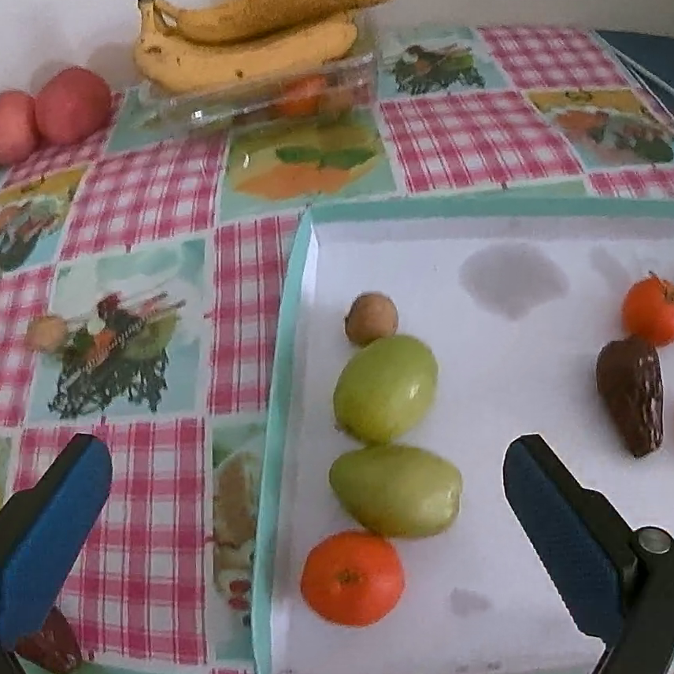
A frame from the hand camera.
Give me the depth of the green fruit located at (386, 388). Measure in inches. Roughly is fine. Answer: 8 in
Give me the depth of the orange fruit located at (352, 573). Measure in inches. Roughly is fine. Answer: 6 in
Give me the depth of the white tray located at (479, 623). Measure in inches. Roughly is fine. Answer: 6 in
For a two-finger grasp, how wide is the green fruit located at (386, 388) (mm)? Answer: 39 mm
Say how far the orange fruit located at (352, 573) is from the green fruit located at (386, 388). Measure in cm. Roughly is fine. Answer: 7 cm
